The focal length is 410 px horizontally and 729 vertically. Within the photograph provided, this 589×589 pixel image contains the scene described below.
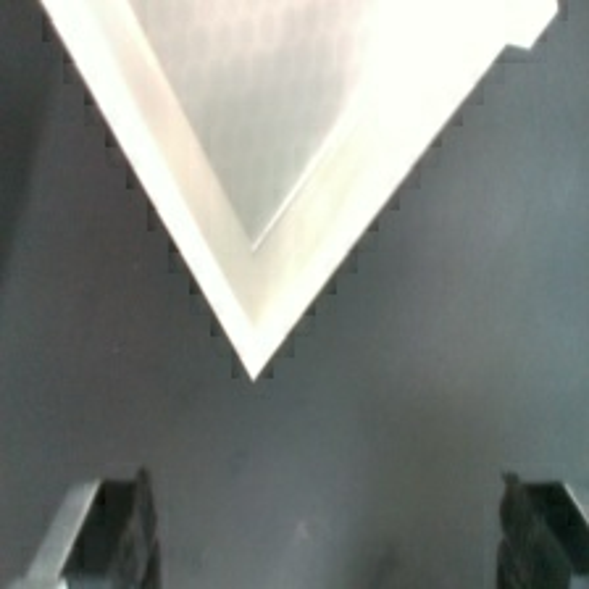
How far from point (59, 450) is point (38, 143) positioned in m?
0.061

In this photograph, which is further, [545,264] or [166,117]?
[545,264]

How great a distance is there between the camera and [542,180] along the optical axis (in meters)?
0.147

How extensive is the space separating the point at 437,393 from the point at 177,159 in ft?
0.360

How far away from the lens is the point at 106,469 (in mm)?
150

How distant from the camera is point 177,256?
137 mm

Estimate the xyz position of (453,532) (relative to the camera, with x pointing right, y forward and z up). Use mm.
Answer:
(66, 176, -58)

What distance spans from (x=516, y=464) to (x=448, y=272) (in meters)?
0.061

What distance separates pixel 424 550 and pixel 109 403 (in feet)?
0.425

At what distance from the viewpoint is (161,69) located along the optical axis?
0.406 feet

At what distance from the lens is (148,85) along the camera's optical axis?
0.356 ft

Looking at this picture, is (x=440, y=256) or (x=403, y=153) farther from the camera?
(x=440, y=256)

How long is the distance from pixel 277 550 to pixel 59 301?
0.095 metres

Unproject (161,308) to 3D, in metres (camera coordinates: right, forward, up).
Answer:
(-0.046, 0.140, -0.004)

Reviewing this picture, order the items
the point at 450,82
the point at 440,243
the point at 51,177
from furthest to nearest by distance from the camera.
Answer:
the point at 440,243
the point at 51,177
the point at 450,82

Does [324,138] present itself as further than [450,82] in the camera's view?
Yes

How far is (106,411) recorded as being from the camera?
14.6 cm

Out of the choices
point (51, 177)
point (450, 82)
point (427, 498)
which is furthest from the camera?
point (427, 498)

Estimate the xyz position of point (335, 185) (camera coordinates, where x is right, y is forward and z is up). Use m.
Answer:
(0.010, 0.119, 0.017)

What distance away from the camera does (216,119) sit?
12.9 centimetres

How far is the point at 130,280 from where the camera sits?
0.137m

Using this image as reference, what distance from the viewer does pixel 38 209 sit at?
12.9cm

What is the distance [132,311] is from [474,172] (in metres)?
0.119
